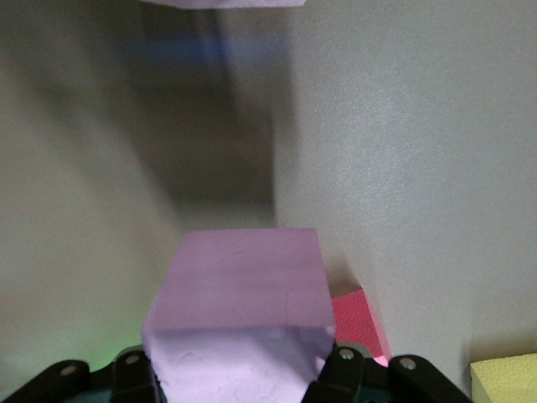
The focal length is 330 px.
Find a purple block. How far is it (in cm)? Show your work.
Location: (239, 327)
Edges: (148, 315), (332, 315)
Size in pixels = 332 − 148 = 184 px
Real size ≈ 6.6 cm
Distance from the camera = focal length × real size ÷ size in pixels = 330 × 6.6 ÷ 184 = 11.8 cm
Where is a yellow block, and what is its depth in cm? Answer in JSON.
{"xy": [500, 379], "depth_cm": 27.1}
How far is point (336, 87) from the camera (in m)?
0.177
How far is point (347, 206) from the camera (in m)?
0.214
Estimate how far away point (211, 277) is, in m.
0.133
